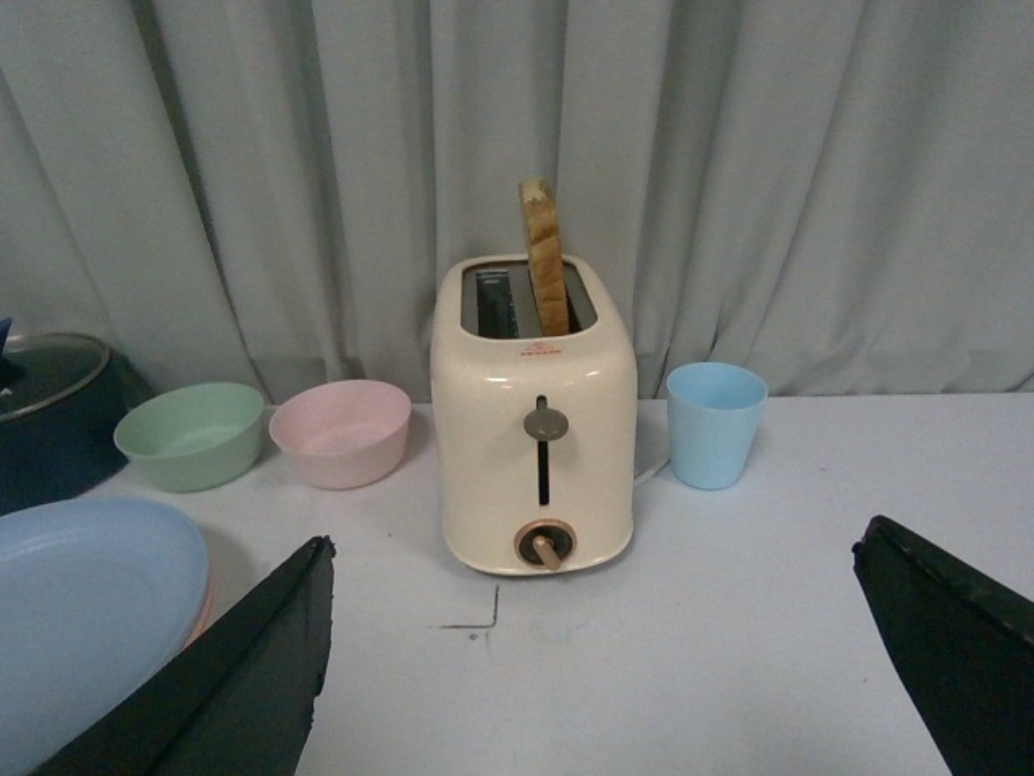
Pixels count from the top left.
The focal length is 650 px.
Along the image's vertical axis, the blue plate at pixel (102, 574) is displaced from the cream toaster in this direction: down.
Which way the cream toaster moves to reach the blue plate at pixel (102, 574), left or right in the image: left.
